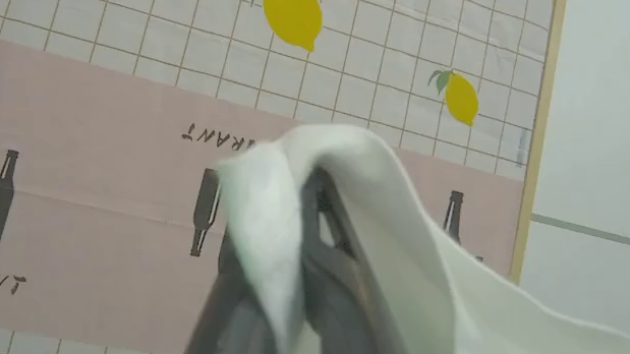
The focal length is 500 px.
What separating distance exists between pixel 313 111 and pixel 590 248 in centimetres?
47.4

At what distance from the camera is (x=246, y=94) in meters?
0.546

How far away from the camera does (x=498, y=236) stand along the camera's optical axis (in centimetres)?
66.1

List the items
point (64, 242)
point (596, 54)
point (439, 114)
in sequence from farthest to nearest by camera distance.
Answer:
point (596, 54), point (439, 114), point (64, 242)

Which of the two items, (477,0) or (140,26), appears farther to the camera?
(477,0)

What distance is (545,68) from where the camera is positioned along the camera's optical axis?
2.249ft

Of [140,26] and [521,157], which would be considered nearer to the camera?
[140,26]

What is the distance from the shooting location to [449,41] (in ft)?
2.076

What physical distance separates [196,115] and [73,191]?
0.149m

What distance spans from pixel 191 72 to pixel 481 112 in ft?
1.216

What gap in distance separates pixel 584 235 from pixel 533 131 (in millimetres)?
189

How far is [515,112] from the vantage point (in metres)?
0.670

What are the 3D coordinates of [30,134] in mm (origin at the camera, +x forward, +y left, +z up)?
(472, 286, 43)

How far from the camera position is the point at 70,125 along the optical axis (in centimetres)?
48.5

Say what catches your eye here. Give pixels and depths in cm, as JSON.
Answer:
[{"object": "lemon-print backdrop", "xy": [33, 57], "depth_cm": 47.2}]

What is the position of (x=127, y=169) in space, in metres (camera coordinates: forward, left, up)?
(0.505, 0.197, 0.009)

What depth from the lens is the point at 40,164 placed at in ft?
1.563

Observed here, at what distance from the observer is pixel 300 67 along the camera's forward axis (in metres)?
0.566
